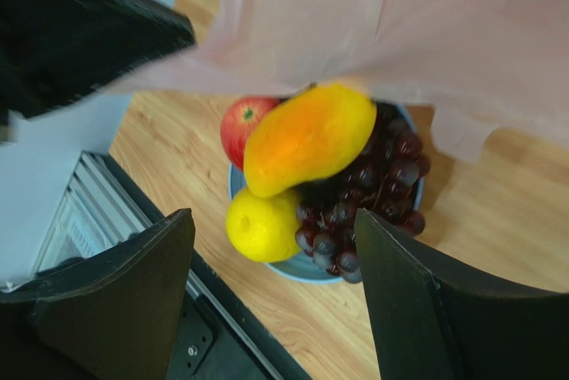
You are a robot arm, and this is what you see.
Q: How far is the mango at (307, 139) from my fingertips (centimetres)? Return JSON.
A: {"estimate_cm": 10.9}
